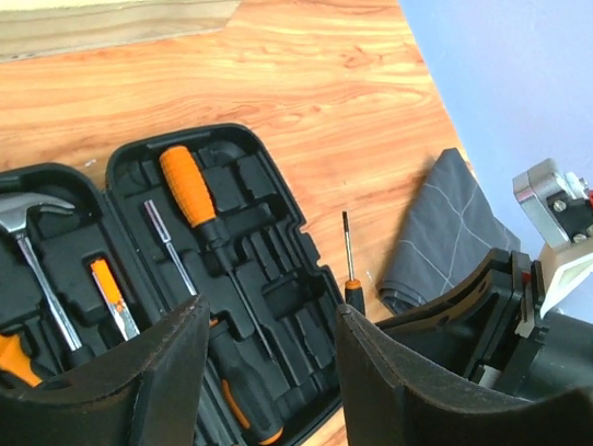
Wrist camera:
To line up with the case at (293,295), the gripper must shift right.
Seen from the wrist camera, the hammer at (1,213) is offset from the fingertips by 0.166m left.
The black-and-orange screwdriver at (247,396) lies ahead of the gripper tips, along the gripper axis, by 0.037m.
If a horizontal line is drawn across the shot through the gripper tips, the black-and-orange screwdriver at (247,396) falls below it.
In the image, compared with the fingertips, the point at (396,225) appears higher.
